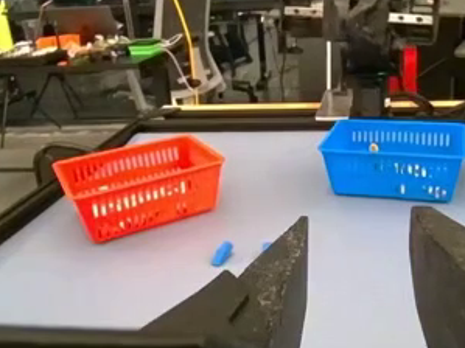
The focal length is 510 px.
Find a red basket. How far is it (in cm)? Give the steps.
Location: (139, 185)
Edges: (75, 202), (219, 170)
Size in the image = sqrt((219 - 75)^2 + (202 - 170)^2) = 148 px
Real size: about 13.8 cm
Depth = focal length * real size / size in the image = 510 * 13.8 / 148 = 47.6 cm
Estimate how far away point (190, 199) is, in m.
0.512
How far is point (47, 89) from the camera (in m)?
3.641
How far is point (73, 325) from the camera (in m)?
0.369
